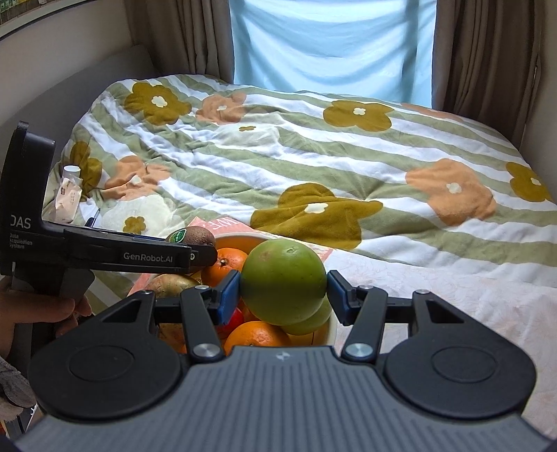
- Work out which of the fruit-filled bowl at [244, 242] and the green fruit at [283, 280] is closer to the camera.
- Pretty sure it's the green fruit.
- open gripper how much for the green fruit at [283, 280], in centimetres?
- Around 4 cm across.
